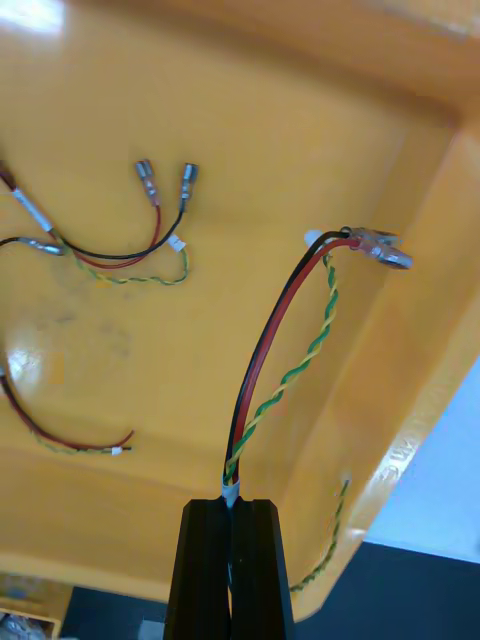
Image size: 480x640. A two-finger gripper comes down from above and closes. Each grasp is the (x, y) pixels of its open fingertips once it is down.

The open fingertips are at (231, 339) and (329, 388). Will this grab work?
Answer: Yes

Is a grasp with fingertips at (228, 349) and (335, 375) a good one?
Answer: Yes

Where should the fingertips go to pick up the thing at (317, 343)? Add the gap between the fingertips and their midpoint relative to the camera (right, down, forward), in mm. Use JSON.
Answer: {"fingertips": [[248, 391], [356, 316]], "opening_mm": 68, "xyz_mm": [35, 18, 201]}

